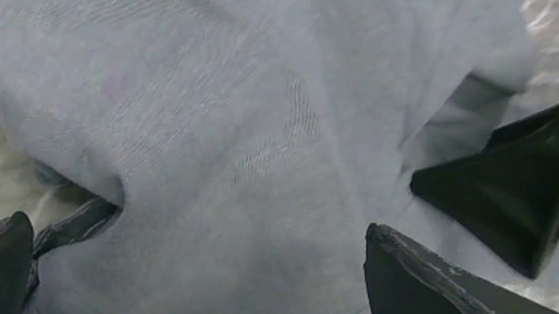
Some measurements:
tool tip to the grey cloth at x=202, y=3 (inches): 3.1
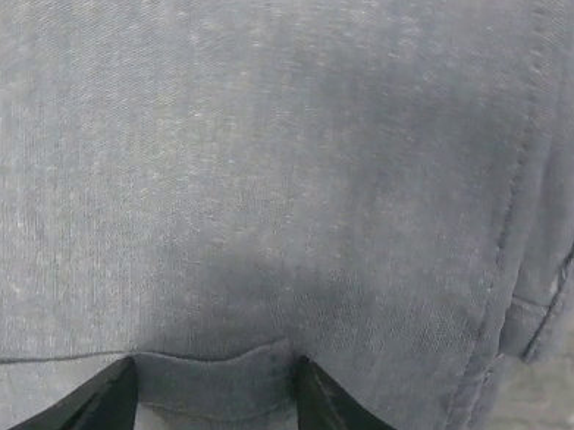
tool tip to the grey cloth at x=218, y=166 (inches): 2.1
